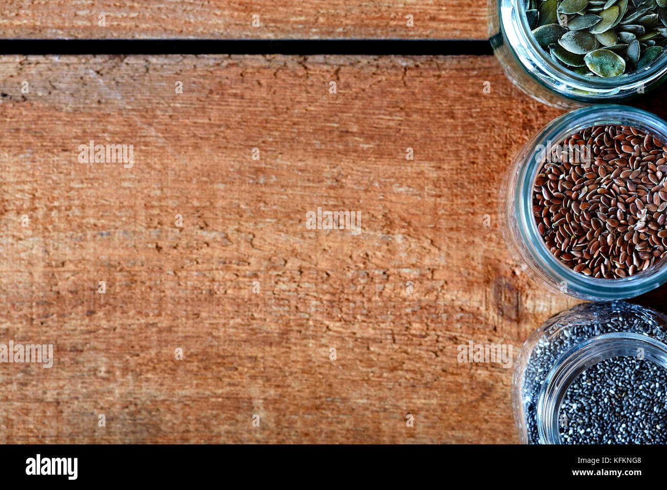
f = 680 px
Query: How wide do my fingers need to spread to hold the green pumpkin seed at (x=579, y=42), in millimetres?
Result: The width across the green pumpkin seed at (x=579, y=42) works out to 7 millimetres.
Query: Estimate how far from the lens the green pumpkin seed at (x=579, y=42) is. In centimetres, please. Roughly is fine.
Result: The green pumpkin seed at (x=579, y=42) sits 21 centimetres from the camera.
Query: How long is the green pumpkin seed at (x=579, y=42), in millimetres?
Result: Tip to tip, the green pumpkin seed at (x=579, y=42) measures about 12 millimetres.
